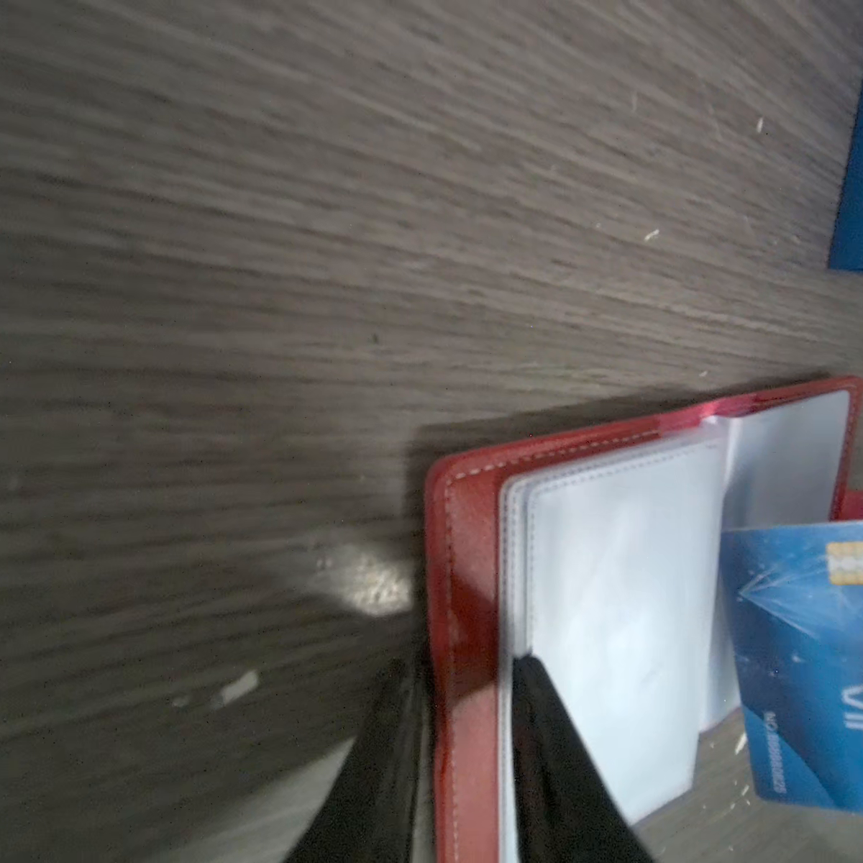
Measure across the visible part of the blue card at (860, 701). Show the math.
Actual span ≈ 7.6 cm
Edge pixels: (858, 520), (862, 814)
Apparent span = √((862 − 858)² + (814 − 520)²) = 294 px
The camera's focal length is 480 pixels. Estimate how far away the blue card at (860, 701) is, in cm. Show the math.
Distance = focal length × actual span ÷ apparent span = 480 × 7.6 ÷ 294 = 12.4 cm
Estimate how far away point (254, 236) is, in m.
0.066
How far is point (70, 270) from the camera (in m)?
0.057
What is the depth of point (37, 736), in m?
0.066
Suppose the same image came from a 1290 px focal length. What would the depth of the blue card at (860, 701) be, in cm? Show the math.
Distance = focal length × actual span ÷ apparent span = 1290 × 7.6 ÷ 294 = 33.3 cm
